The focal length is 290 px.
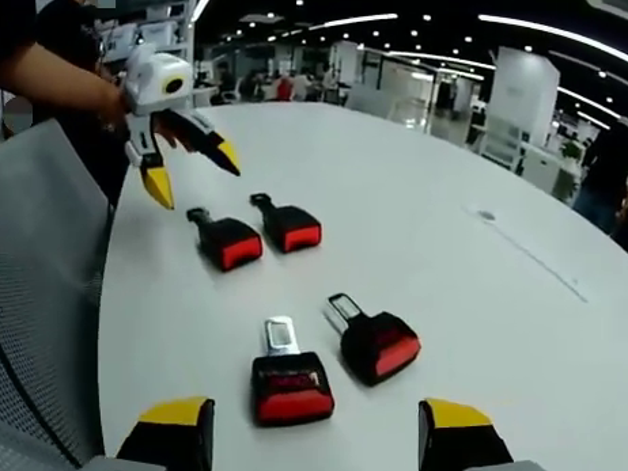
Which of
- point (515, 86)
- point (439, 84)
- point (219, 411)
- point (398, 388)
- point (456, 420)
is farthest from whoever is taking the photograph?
point (439, 84)

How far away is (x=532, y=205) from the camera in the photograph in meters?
0.604

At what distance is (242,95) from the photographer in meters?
4.883

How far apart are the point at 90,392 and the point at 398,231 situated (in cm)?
40.8

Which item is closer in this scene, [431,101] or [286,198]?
[286,198]

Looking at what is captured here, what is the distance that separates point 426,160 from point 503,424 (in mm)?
715

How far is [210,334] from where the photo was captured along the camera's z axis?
0.716ft

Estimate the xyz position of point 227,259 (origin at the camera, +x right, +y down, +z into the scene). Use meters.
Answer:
(-0.086, 0.024, 0.280)

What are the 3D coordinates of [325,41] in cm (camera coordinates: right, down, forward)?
(29.5, -452.5, 558.8)

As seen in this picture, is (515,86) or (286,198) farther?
(515,86)

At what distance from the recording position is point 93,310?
24.7 cm

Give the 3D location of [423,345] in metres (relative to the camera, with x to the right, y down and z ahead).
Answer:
(0.097, 0.094, 0.226)

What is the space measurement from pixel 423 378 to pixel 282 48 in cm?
699.8

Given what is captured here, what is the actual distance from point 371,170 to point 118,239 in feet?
1.644

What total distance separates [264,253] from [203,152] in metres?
0.148

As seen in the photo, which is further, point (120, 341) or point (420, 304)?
point (420, 304)

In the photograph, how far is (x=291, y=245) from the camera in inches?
12.55

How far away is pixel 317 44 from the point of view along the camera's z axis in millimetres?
5607

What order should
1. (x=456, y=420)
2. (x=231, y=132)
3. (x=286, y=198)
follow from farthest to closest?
(x=231, y=132) → (x=286, y=198) → (x=456, y=420)

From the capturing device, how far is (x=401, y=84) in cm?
508.6

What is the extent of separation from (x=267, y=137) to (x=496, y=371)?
2.560 ft

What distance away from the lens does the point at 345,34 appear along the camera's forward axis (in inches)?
215.27

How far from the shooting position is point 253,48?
5.334m
